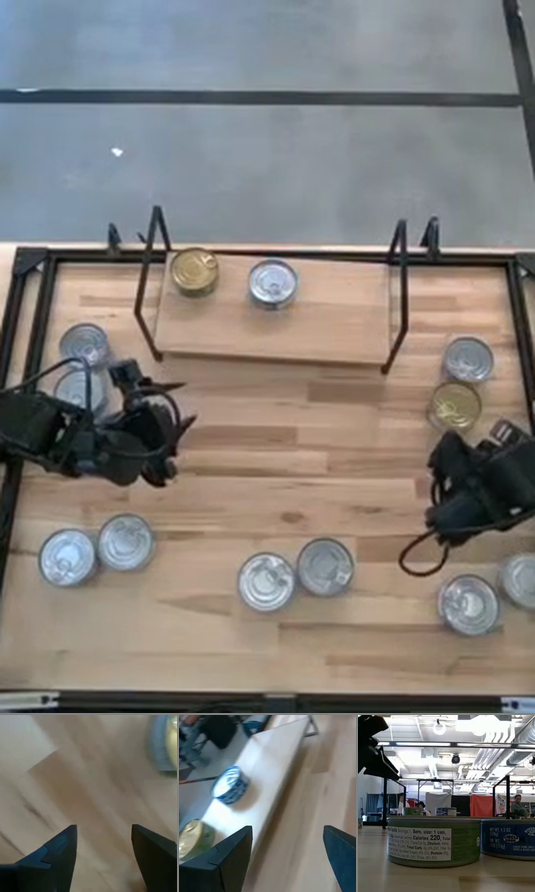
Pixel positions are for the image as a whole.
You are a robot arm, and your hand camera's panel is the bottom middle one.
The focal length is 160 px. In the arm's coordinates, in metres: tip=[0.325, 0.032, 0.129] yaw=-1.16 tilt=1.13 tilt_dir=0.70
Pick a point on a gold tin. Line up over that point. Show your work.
Gold tin: at (192, 838)
Where the gripper would land: (343, 881)
Error right in the picture: about -0.235 m
Error up in the picture: about 0.091 m
Picture right, in the arm's axes = (cos(yaw), sin(yaw)) = (cos(-1.16), sin(-1.16)) = (0.399, -0.917)
Picture up, in the arm's axes = (-sin(yaw), cos(yaw)) = (0.917, 0.399)
Move = error right * picture right + error up * picture up = -0.235 * (0.399, -0.917) + 0.091 * (0.917, 0.399) = (-0.010, 0.252) m
New position = tip + move = (0.325, 0.032) + (-0.010, 0.252) = (0.315, 0.284) m
Distance to move = sqrt((-0.010)^2 + 0.252^2) = 0.252 m
Lined up already (within 0.02 m)? 0.252 >= 0.02, so no
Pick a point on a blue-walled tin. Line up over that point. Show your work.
Blue-walled tin: at (230, 784)
Where the gripper would land: (343, 881)
Error right in the picture: about -0.156 m
Error up in the picture: about 0.192 m
Picture right, in the arm's axes = (cos(yaw), sin(yaw)) = (cos(-1.16), sin(-1.16)) = (0.399, -0.917)
Picture up, in the arm's axes = (-sin(yaw), cos(yaw)) = (0.917, 0.399)
Move = error right * picture right + error up * picture up = -0.156 * (0.399, -0.917) + 0.192 * (0.917, 0.399) = (0.114, 0.220) m
New position = tip + move = (0.325, 0.032) + (0.114, 0.220) = (0.439, 0.252) m
Distance to move = sqrt(0.114^2 + 0.220^2) = 0.248 m
Lined up already (within 0.02 m)? 0.248 >= 0.02, so no
